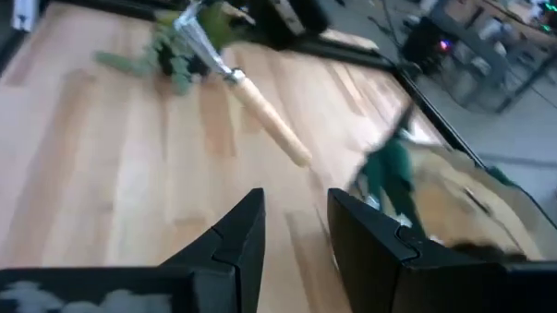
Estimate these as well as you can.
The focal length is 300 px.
Operator: Is the camera more than 200 mm away from the point at [138, 243]?
Robot: yes
Operator: Tell me: the point at [17, 174] or the point at [154, 63], which is nearer the camera?
Robot: the point at [17, 174]
Operator: Q: distance between the small green potted succulent at [176, 45] and the point at [138, 243]?
Robot: 257 mm
Operator: Along the optical axis, what's the offset from the point at [139, 85] to the point at [377, 81]?
Robot: 285 mm
Operator: between the point at [277, 15] and the small green potted succulent at [176, 45] which is further from camera
Robot: the small green potted succulent at [176, 45]
